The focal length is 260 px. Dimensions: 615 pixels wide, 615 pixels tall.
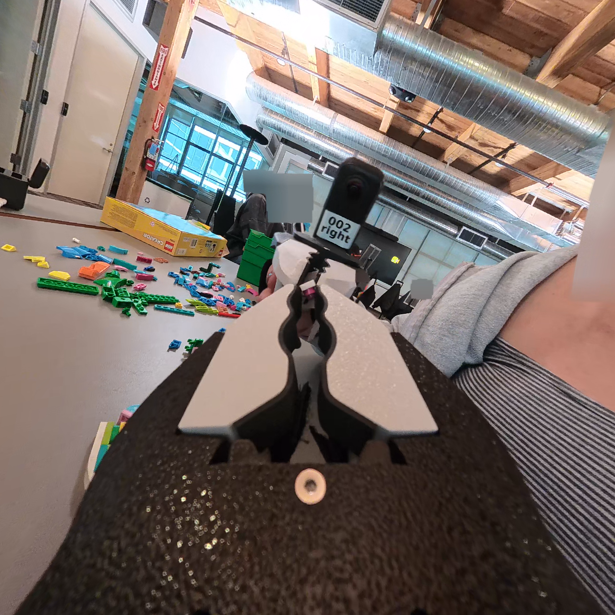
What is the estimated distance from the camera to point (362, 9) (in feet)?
6.59

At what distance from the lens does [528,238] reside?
182.91 inches

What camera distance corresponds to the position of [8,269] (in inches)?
10.26

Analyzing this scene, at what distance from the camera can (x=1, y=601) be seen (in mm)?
85

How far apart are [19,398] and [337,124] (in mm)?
5262

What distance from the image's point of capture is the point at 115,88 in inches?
149.66

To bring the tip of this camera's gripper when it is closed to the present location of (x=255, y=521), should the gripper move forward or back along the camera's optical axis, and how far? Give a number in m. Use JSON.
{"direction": "back", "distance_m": 0.099}

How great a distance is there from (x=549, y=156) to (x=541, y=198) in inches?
96.30

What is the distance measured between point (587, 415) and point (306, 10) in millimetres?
3177

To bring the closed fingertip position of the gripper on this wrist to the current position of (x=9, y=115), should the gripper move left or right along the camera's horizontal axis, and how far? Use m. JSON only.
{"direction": "left", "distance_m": 3.511}

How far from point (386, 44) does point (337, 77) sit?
7.517 ft

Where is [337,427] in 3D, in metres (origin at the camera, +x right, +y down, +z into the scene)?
(0.008, 0.034, 0.072)

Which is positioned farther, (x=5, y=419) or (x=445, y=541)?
(x=5, y=419)

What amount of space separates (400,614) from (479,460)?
3.4 centimetres

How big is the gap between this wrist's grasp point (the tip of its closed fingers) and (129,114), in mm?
5826

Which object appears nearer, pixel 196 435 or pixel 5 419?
pixel 196 435

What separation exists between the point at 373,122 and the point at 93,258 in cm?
564.9

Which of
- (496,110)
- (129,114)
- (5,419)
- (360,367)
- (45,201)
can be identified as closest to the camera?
(360,367)

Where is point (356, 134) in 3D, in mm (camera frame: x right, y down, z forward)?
(829, -2907, 4324)

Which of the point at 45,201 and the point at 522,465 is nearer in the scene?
the point at 522,465

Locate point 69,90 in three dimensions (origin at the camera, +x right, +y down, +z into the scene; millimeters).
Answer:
(-3032, -2766, 3294)

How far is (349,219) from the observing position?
10.25 inches

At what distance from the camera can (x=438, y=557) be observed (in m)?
0.04

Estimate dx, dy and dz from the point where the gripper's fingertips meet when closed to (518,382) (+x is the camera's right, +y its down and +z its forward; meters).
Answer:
(0.179, 0.074, 0.076)

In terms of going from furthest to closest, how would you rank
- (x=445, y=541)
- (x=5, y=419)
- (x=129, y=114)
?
(x=129, y=114) > (x=5, y=419) > (x=445, y=541)

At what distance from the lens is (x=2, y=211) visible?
394 millimetres

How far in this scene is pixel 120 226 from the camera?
0.59 meters
